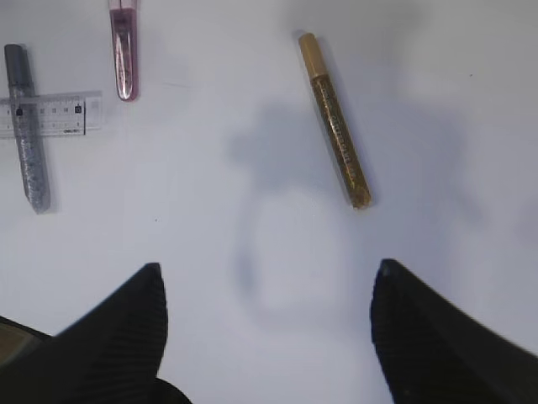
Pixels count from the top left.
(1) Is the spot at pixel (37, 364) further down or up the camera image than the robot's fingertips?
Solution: down
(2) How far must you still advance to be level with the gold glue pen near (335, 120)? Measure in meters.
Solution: 0.181 m
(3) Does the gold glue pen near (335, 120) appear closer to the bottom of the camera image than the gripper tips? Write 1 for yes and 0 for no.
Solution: 0
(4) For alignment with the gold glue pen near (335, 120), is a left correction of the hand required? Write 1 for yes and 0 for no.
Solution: 0
